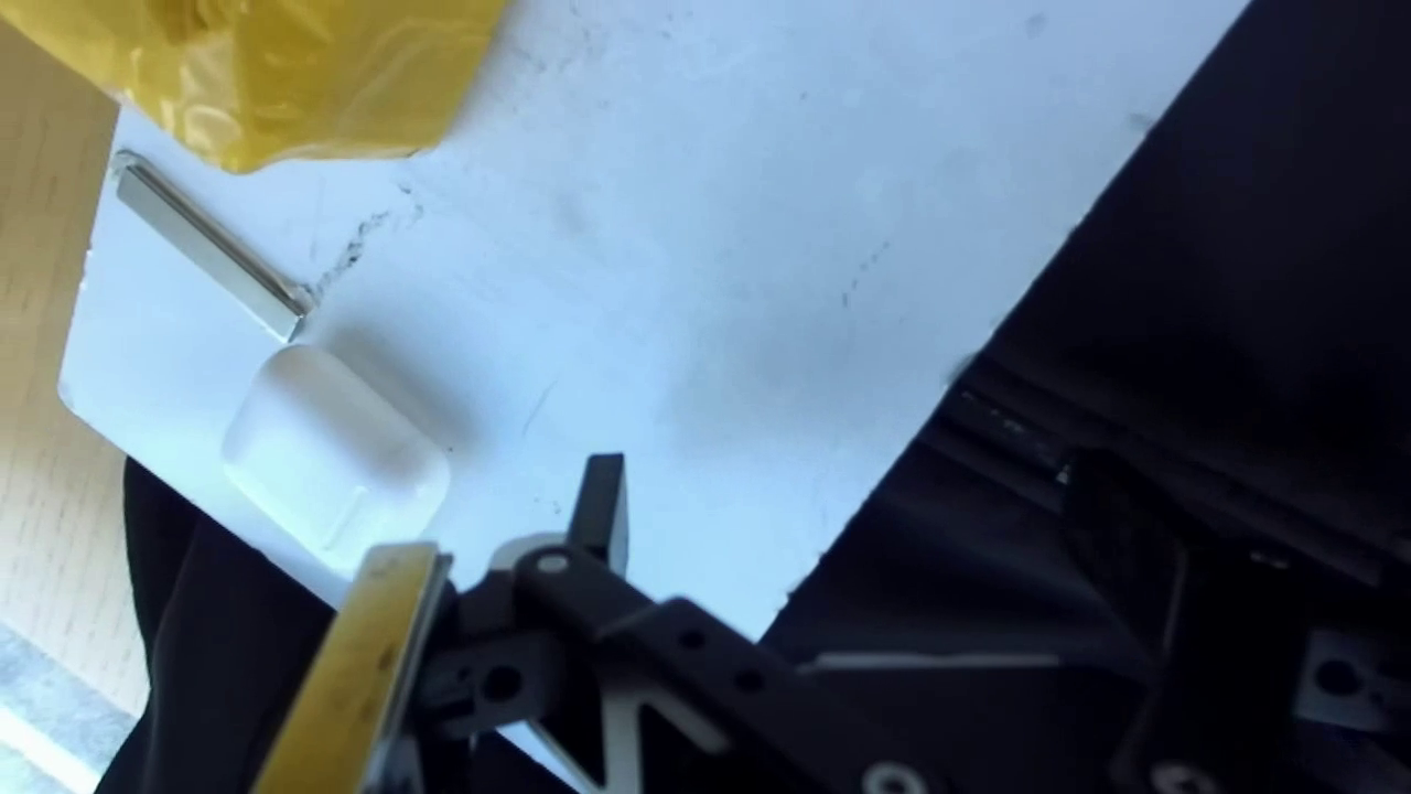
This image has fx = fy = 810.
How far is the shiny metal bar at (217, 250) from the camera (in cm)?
20.3
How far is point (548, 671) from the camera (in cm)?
11.6
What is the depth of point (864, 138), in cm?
15.4
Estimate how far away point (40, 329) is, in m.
0.242
